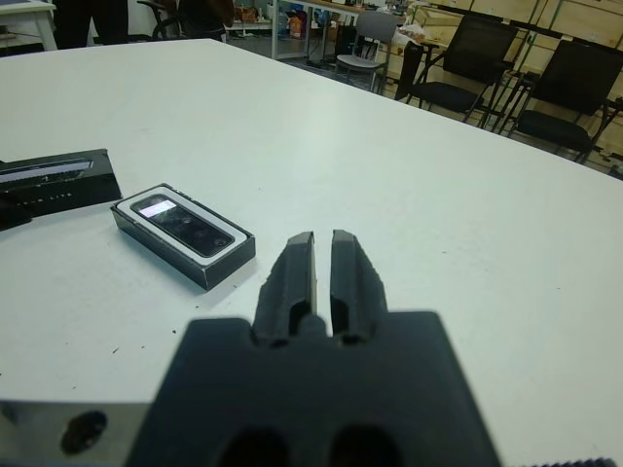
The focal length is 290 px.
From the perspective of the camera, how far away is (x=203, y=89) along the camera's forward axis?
509 mm

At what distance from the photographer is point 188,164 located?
0.33 metres

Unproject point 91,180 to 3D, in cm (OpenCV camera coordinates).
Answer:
(-19.6, -5.9, 24.4)

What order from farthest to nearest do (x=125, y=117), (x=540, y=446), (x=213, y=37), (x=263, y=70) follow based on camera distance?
(x=213, y=37) > (x=263, y=70) > (x=125, y=117) > (x=540, y=446)

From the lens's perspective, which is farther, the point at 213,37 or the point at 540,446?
the point at 213,37

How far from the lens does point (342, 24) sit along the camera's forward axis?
3502 millimetres

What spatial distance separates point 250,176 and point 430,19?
3.07 metres

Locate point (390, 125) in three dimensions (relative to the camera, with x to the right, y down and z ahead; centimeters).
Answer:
(12.0, -21.5, 50.1)

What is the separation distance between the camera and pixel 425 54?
2183mm

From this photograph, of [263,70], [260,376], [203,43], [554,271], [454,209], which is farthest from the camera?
[203,43]

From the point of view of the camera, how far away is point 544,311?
0.774 ft

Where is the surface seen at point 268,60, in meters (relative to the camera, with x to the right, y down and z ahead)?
(-0.132, -0.468, 0.714)

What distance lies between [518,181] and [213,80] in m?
0.56

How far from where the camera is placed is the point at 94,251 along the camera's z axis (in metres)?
0.22

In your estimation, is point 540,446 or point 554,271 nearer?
point 540,446

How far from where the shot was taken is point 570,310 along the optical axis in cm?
24.0

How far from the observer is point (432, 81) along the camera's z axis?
236.5cm

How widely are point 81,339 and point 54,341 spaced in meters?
0.01

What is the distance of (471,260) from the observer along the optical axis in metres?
0.27

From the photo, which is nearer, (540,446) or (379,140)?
(540,446)

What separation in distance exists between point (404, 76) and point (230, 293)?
2.38 meters

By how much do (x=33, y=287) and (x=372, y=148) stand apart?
1.306 feet

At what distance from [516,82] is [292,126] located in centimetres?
240.2
